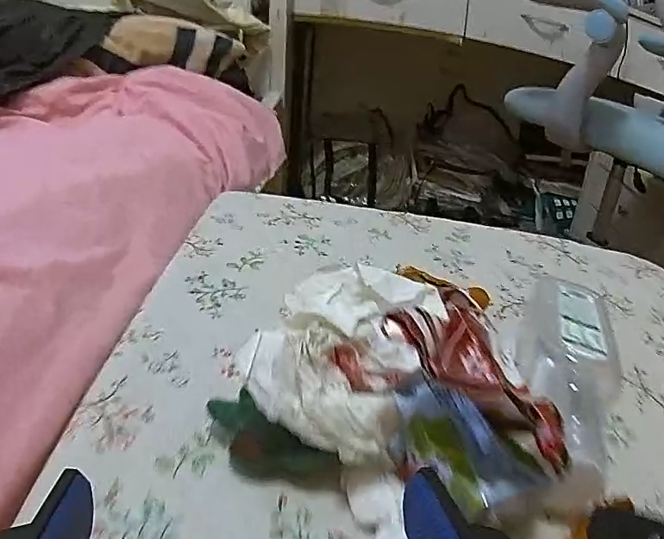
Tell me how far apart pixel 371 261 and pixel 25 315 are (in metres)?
0.273

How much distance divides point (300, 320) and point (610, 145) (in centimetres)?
67.5

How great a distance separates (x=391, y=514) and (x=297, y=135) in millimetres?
1328

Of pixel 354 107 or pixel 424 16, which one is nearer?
pixel 424 16

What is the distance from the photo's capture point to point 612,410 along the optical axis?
315 millimetres

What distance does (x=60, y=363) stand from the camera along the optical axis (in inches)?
10.56

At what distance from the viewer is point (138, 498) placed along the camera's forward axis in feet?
0.695

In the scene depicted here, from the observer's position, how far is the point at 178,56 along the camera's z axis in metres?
0.764

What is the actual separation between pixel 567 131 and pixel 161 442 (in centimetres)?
71.6

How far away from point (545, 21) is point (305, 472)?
1.286 metres

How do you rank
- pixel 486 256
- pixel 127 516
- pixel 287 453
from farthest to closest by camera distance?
1. pixel 486 256
2. pixel 287 453
3. pixel 127 516

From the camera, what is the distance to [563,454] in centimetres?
18.7

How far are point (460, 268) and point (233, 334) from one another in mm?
218

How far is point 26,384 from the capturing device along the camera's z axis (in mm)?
241

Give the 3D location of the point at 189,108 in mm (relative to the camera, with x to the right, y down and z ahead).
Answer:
(-177, -213, 652)

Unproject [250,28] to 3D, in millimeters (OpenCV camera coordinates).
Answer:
(-153, -515, 1042)

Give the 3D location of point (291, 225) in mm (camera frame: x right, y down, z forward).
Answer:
(-36, -40, 480)

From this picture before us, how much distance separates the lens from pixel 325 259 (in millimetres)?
434

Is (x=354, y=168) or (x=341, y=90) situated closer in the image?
(x=354, y=168)

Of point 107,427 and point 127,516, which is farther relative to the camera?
point 107,427

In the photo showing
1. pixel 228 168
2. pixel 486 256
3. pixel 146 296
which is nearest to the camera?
pixel 146 296

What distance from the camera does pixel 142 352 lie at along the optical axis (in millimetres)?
300

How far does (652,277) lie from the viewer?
498mm
